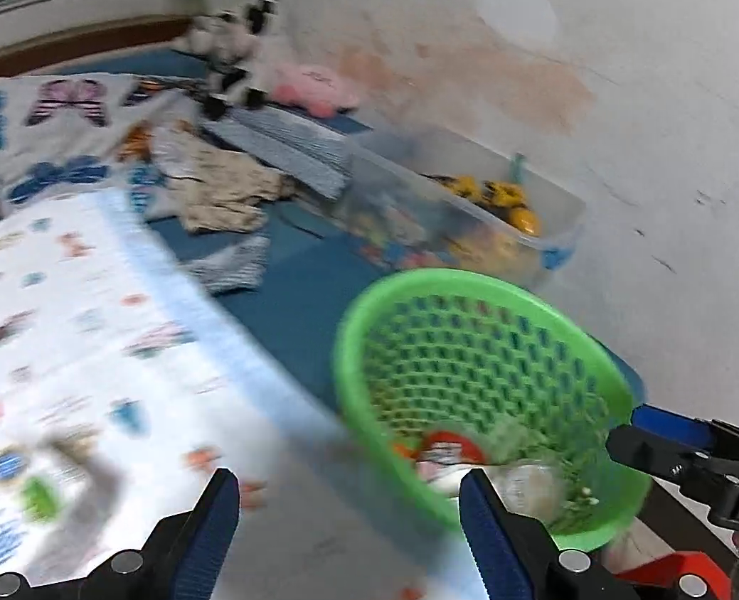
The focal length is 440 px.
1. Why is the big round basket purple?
It's green, not purple.
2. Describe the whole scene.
A bright green perforated basket holding a few items sits tilted by a white patterned sheet. Behind it are a clear plastic bin of toys, crumpled cloths and soft toys on a blue surface. The wall on the right is pale and stained, and dark gripper fingers show along the bottom edge.
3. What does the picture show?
A robot gripper's view of a bed with a patterned white cover, a plastic basket and some clutter by a wall.
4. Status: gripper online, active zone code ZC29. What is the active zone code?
The active zone code is ZC29.
5. Guess how far the blurred packet at 42,495 is from the lens. A rough figure will do.
0.14 m
